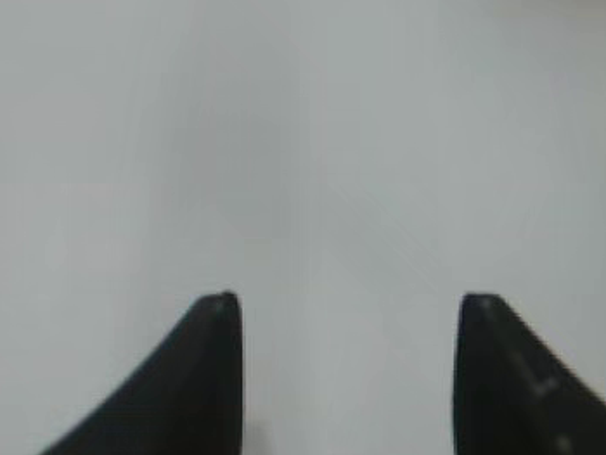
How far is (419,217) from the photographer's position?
0.358m

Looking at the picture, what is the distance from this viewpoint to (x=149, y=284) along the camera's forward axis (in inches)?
13.59

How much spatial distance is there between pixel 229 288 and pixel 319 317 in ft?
0.125

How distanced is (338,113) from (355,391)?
0.449ft

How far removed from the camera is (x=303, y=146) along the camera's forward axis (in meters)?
0.384

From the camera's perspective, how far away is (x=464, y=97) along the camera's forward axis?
396 millimetres

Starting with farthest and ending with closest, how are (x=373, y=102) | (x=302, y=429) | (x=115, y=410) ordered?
(x=373, y=102), (x=302, y=429), (x=115, y=410)

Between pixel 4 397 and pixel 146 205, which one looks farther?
pixel 146 205

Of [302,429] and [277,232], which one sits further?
[277,232]

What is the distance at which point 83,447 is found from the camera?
0.271 ft

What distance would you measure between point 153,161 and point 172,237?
0.143 feet

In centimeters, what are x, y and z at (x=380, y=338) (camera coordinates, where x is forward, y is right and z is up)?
(32.6, 2.9, -4.1)

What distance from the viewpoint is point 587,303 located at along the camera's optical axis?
331 millimetres

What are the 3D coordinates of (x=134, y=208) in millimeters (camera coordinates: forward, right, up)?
(368, -72, 8)

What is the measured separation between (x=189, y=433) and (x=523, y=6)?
1.285ft

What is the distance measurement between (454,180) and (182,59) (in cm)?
15.1

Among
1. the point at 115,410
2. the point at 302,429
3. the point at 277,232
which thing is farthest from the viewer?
the point at 277,232

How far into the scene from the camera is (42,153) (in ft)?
1.274

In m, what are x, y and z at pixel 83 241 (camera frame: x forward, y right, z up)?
(0.359, -0.090, -0.005)

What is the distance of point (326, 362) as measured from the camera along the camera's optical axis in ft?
1.057

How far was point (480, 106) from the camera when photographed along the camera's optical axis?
15.48 inches

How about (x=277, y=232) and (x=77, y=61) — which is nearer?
(x=277, y=232)

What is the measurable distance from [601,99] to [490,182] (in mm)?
75
